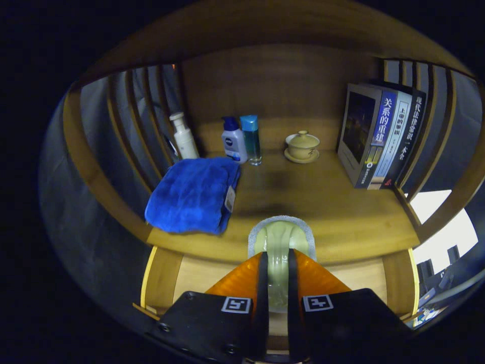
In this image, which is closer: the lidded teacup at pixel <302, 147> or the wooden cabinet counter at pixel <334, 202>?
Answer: wooden cabinet counter
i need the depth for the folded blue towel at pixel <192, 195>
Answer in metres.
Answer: 0.291
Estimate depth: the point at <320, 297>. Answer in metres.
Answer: 0.053
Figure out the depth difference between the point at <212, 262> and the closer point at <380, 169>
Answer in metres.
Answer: 0.105
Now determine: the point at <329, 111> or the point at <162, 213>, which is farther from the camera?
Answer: point at <329, 111>
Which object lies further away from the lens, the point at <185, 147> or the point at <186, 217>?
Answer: point at <185, 147>
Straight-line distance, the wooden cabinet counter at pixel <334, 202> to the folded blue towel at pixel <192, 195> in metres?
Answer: 0.272
